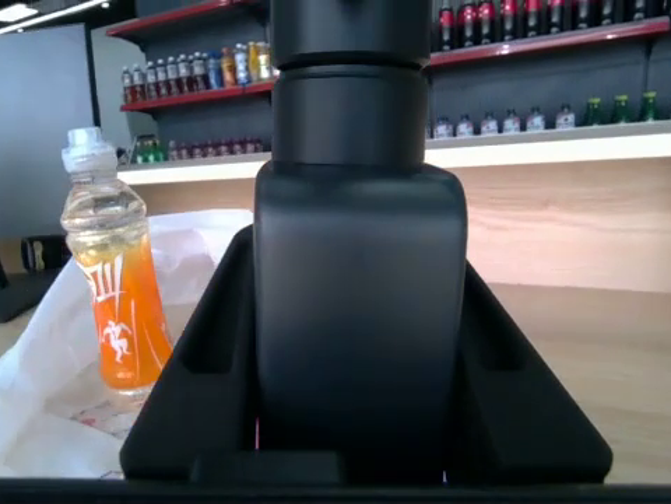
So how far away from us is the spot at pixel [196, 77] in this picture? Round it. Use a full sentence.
The spot at pixel [196, 77] lies at roughly 78 inches from the camera.

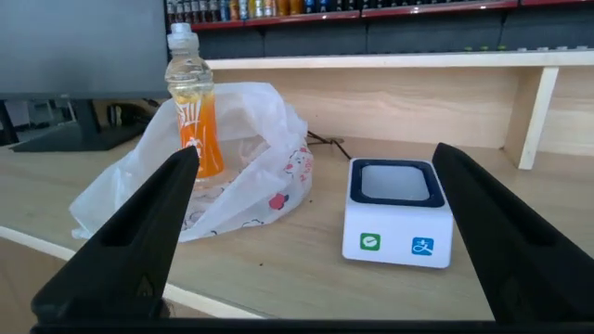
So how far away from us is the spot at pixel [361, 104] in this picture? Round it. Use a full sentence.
The spot at pixel [361, 104] lies at roughly 25 inches from the camera.

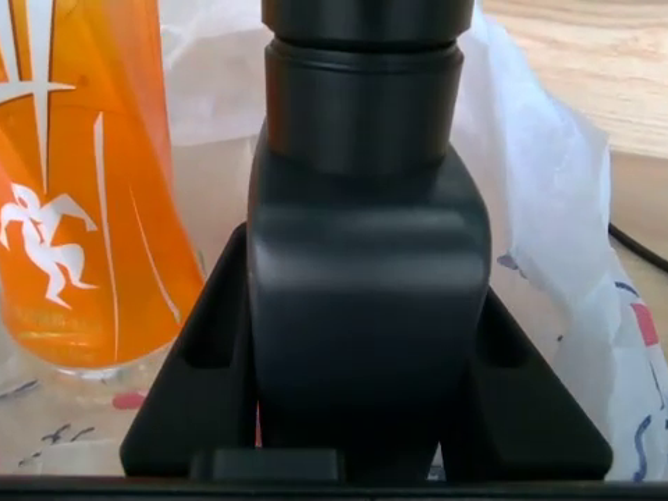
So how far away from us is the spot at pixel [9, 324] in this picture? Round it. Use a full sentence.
The spot at pixel [9, 324] lies at roughly 5 inches from the camera.

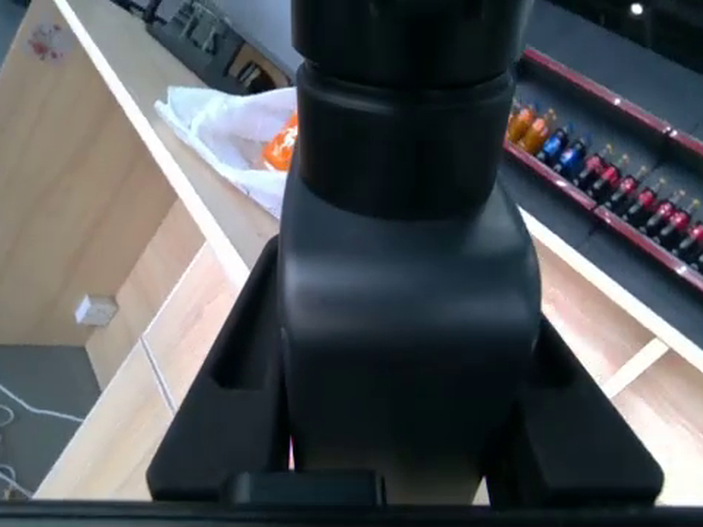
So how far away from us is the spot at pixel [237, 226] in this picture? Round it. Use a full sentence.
The spot at pixel [237, 226] lies at roughly 18 inches from the camera.

